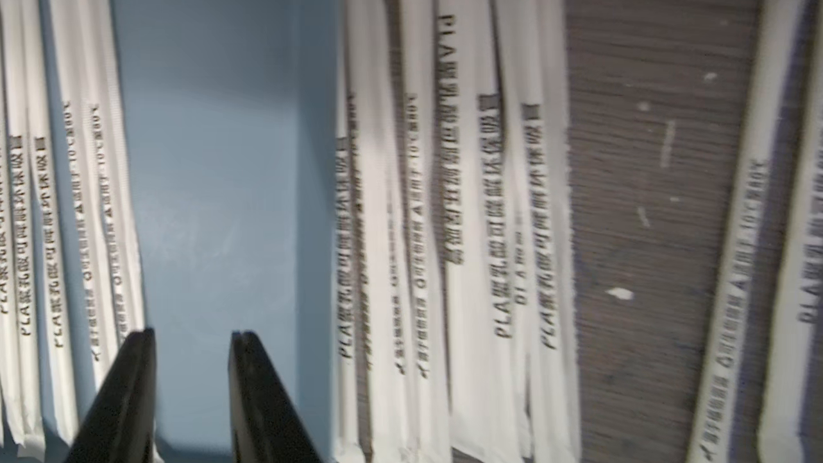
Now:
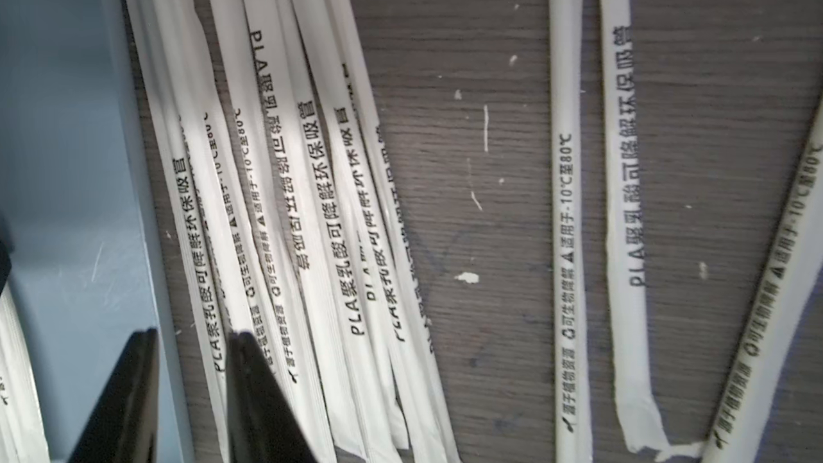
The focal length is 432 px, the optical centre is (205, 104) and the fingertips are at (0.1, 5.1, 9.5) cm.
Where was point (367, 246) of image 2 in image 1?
[529, 249]
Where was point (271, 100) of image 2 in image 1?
[450, 88]
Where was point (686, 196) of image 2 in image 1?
out of view
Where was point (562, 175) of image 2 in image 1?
[748, 200]
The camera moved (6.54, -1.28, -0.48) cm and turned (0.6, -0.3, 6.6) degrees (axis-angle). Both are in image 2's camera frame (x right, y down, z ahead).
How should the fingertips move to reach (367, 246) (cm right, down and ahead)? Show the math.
In image 1: (529, 249)
Lens distortion: small
Corrected for the turn = (529, 249) rotated by (-0.6, 0.3, -6.6) degrees = (548, 216)
Shift in x = 548 - 367 = 181 px
Pixels from centre = 548 - 205 = 343 px
Depth = (focal length · move right - pixels from centre · move ahead) / shift = (432 · 6.54 - 343 · (-0.48)) / 181 = (2825.28 - (-164.64)) / 181 = 2989.92 / 181 = 16.5 cm
Right of the camera ≈ 6.3 cm
Down from the camera ≈ 5.1 cm
Offset = (right, down, depth) - fingertips = (6.3, 5.1, 16.5) - (0.1, 5.1, 9.5) = (6.2, 0.0, 7.0) cm
Is that point where the fingertips would close? no
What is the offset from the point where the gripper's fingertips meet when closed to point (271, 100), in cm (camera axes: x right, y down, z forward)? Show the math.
In image 1: (450, 88)
Lens distortion: small
Corrected for the turn = (450, 88) rotated by (-0.6, 0.3, -6.6) degrees = (450, 64)
Shift in x = 450 - 271 = 179 px
Pixels from centre = 450 - 205 = 245 px
Depth = (focal length · move right - pixels from centre · move ahead) / shift = (432 · 6.54 - 245 · (-0.48)) / 179 = (2825.28 - (-117.6)) / 179 = 2942.88 / 179 = 16.4 cm
Right of the camera = (x - centre x) · depth / focal length = (271 - 205) · 16.4 / 432 = 2.5 cm
Down from the camera = (y - centre y) · depth / focal length = (100 - 104) · 16.4 / 432 = -0.2 cm
Offset = (right, down, depth) - fingertips = (2.5, -0.2, 16.4) - (0.1, 5.1, 9.5) = (2.4, -5.3, 6.9) cm
Is that point where the fingertips would close? no
